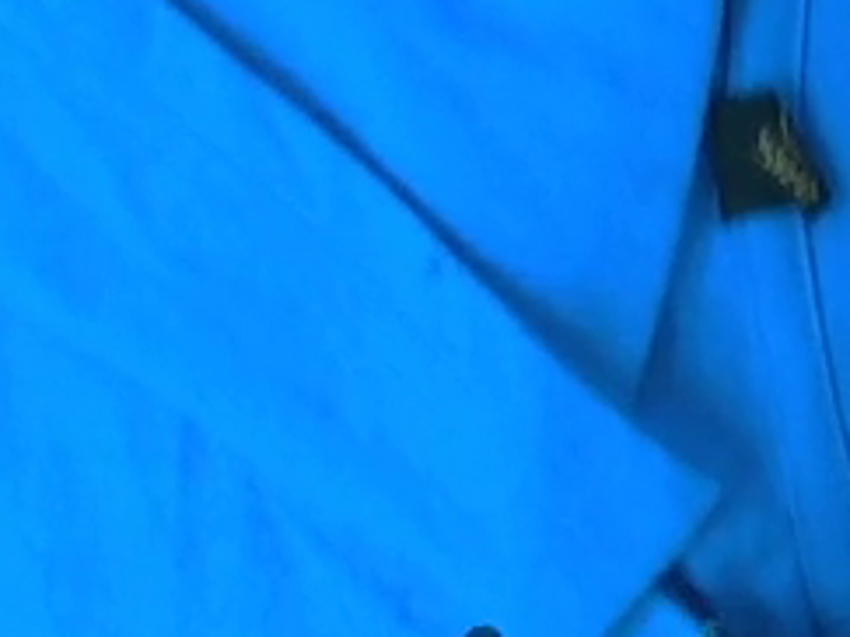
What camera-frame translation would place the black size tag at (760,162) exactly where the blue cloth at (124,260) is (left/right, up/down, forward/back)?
0.099 m to the left; 0.008 m down; 0.033 m forward
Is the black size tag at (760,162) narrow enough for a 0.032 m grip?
yes
